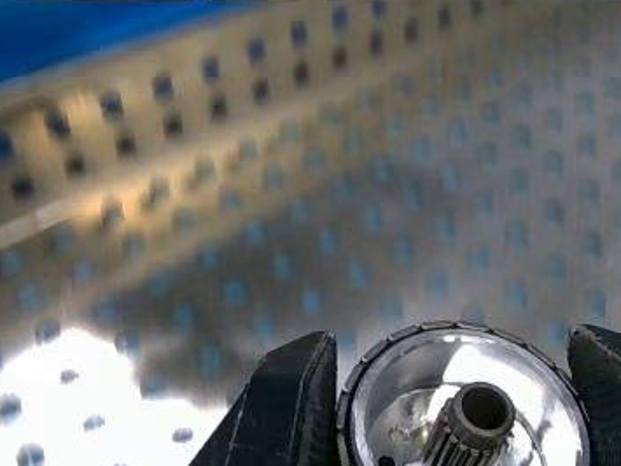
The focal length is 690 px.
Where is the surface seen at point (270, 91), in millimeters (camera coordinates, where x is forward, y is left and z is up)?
(221, 12, 44)

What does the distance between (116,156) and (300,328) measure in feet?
0.25

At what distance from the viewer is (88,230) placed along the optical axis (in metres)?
0.20

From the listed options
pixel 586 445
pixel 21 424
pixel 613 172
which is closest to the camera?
pixel 586 445

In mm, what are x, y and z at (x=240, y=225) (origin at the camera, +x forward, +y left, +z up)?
(196, 19, 2)

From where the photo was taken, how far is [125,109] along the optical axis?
213 millimetres

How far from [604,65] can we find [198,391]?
0.560 feet

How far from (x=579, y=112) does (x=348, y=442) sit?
16.7cm

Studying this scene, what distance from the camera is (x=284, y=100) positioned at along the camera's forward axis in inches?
8.65

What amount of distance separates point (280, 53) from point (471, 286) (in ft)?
0.33

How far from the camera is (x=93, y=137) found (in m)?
0.21

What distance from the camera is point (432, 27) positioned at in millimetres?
240

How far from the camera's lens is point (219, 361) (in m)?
0.17

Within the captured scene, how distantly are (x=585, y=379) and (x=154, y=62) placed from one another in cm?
17.2

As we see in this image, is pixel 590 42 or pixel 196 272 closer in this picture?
pixel 196 272

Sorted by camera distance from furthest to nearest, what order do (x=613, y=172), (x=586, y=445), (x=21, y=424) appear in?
1. (x=613, y=172)
2. (x=21, y=424)
3. (x=586, y=445)

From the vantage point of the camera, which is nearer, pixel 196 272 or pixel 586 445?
pixel 586 445

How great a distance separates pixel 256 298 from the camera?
0.18 meters

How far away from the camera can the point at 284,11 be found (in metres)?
0.24

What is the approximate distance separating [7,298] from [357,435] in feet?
0.43

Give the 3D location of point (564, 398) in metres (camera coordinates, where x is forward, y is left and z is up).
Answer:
(0.087, -0.034, -0.022)

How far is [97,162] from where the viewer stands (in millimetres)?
205

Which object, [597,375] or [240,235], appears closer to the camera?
[597,375]
